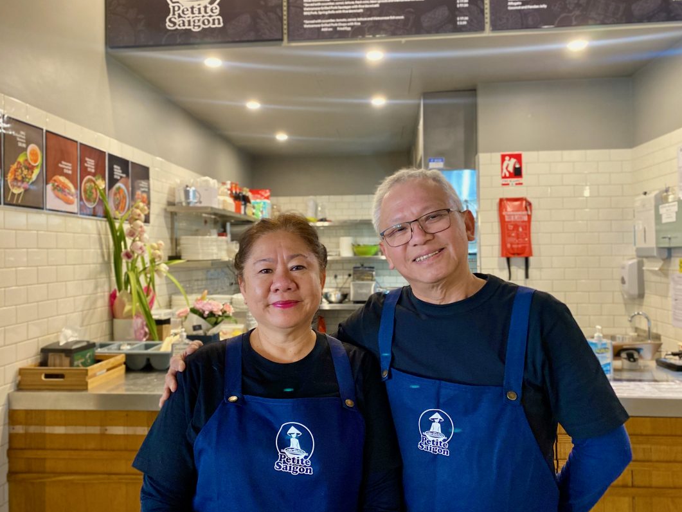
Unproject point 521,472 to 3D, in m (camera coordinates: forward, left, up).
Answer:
(1.27, -0.44, -0.53)

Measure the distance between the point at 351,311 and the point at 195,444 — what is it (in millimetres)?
4785

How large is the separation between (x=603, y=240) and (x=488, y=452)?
10.5 feet

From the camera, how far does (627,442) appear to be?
1310 millimetres

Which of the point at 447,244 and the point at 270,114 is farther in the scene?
the point at 270,114

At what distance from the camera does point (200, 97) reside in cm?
408

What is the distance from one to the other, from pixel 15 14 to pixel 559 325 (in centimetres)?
261

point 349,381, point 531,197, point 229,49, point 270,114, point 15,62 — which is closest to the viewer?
point 349,381

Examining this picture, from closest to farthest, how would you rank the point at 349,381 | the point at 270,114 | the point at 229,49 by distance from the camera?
the point at 349,381 → the point at 229,49 → the point at 270,114

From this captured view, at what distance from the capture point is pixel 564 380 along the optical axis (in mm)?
1274

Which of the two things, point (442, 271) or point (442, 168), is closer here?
point (442, 271)

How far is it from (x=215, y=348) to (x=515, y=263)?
10.2 feet

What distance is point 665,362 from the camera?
2830mm

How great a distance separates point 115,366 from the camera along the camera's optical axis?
2622mm

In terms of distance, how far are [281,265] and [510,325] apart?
0.61 m

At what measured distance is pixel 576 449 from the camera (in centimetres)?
137

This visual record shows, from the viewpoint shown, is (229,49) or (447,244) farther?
(229,49)

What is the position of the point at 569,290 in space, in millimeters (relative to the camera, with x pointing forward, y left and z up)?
(3967, -1755, -263)

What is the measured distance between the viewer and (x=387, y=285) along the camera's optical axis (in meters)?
6.65

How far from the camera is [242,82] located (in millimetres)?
3739

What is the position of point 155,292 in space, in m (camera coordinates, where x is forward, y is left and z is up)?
(3.42, 1.25, -0.25)

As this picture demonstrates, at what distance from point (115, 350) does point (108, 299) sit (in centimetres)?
47

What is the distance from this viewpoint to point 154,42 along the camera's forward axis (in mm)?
2995
